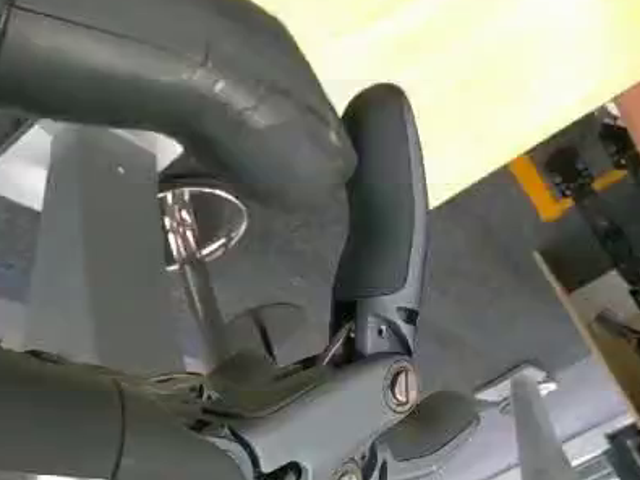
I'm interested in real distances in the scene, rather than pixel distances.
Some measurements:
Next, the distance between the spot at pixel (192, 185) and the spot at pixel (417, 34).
114 centimeters
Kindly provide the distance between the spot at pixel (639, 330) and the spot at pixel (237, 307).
106 centimeters
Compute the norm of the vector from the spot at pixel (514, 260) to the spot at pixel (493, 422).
154 centimeters
